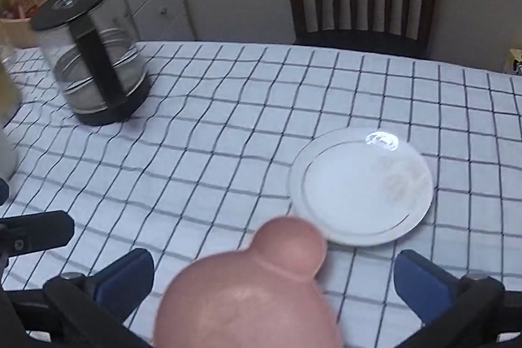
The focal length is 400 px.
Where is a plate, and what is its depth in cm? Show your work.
Position in the image: (362, 186)
Edge pixels: (288, 191), (434, 182)
Size in pixels = √((434 - 288)² + (191 - 182)²) = 146 px
Real size ≈ 16.1 cm
Distance from the camera = focal length · real size / size in pixels = 400 · 16.1 / 146 = 44.1 cm
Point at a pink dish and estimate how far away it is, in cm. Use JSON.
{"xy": [248, 310], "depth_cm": 35.6}
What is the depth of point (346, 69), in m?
0.57
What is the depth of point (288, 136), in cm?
49.9
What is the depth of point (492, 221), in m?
0.39
